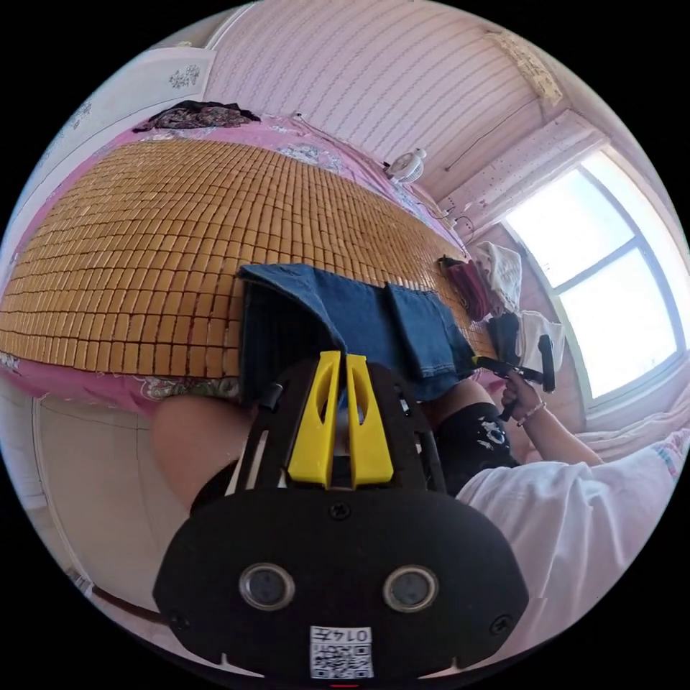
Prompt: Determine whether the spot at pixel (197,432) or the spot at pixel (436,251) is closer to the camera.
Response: That would be the spot at pixel (197,432).

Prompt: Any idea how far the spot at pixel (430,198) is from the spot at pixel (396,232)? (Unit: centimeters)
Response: Best guess: 131.9 cm.

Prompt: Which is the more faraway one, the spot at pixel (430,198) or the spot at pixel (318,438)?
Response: My answer is the spot at pixel (430,198).

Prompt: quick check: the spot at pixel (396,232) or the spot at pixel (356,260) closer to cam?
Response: It's the spot at pixel (356,260).

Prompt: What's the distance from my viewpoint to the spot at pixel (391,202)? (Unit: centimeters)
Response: Close to 77.1 cm.

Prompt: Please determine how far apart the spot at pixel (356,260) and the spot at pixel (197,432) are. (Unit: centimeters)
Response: I get 44.4 cm.

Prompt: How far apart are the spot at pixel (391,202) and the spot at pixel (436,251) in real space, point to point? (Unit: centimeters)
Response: Looks like 31.2 cm.

